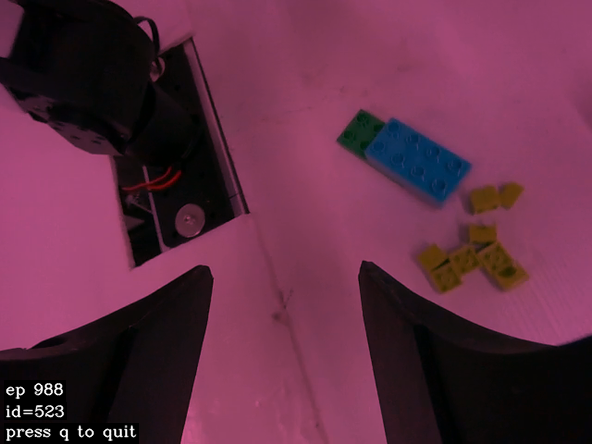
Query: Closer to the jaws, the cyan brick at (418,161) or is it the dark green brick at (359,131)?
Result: cyan brick
